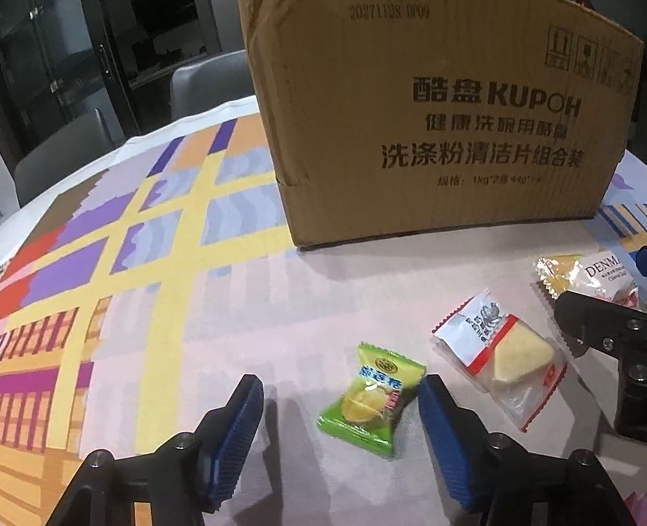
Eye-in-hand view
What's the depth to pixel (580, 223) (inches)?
7.0
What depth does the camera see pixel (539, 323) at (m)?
0.129
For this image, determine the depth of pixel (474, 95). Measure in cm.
12.0
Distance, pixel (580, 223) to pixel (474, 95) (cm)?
14.3
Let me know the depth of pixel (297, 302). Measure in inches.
6.4
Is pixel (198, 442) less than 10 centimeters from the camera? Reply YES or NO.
YES.
